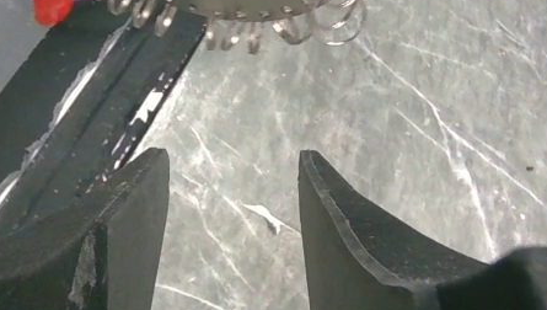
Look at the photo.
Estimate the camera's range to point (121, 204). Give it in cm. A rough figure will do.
Around 10 centimeters

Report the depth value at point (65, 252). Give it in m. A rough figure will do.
Around 0.08 meters

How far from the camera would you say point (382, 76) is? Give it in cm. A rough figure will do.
Around 50 centimeters

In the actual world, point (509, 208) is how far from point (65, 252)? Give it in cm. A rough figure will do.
Around 47 centimeters

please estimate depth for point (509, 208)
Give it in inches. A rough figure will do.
Around 19 inches

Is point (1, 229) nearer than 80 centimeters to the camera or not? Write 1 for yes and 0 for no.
1

